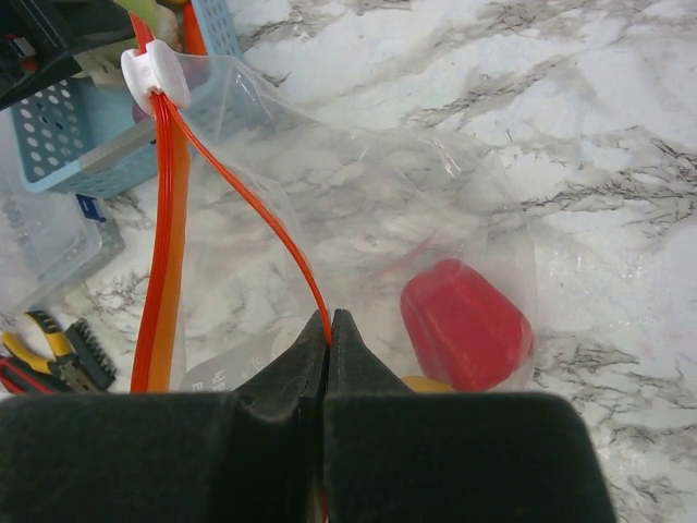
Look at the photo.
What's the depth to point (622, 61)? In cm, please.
about 30.7 centimeters
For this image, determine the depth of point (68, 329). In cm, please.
about 43.8 centimeters
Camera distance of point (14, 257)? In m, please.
about 0.440 meters
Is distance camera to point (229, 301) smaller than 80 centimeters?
yes
